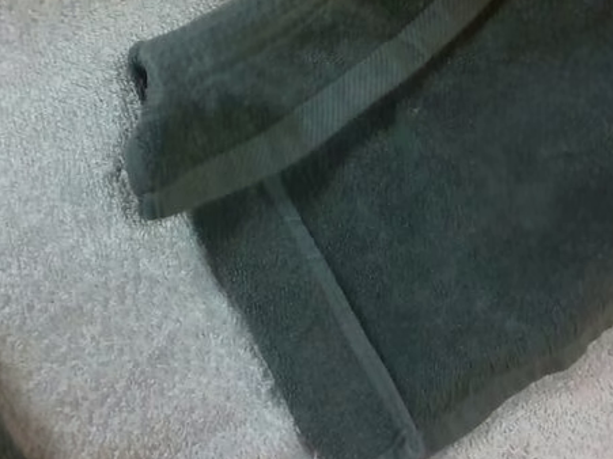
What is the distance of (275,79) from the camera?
0.34m

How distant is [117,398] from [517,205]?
17.8cm

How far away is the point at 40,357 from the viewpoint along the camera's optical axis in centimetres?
30.3

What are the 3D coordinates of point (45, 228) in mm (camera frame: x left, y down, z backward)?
(97, 0, -313)

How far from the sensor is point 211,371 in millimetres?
312

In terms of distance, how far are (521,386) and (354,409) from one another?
0.07 meters

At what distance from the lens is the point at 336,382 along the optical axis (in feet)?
1.03

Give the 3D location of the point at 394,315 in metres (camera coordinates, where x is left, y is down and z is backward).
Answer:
(-0.035, 0.034, -0.323)

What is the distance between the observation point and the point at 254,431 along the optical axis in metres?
0.31

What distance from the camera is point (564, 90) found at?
1.173 feet

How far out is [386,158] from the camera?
338mm

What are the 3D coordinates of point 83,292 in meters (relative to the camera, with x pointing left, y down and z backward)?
(0.083, 0.024, -0.310)

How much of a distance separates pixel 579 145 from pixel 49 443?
24.3 centimetres

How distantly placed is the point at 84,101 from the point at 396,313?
0.478ft

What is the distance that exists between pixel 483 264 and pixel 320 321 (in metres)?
0.07

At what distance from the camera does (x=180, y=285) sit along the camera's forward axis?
31.7cm

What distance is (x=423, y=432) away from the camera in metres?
0.32

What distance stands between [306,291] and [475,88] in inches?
4.43
